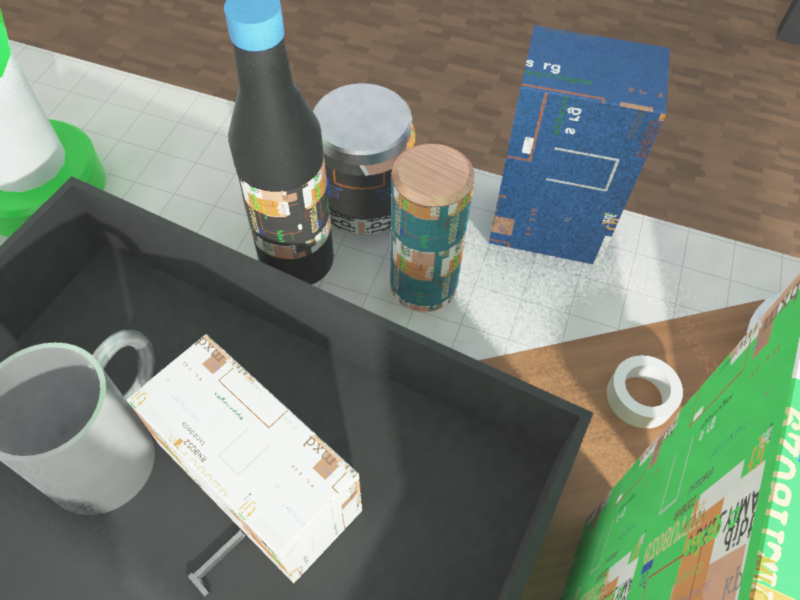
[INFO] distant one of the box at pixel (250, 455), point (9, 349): point (9, 349)
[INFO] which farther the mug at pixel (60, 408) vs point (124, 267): point (124, 267)
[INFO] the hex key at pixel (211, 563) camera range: 18 inches
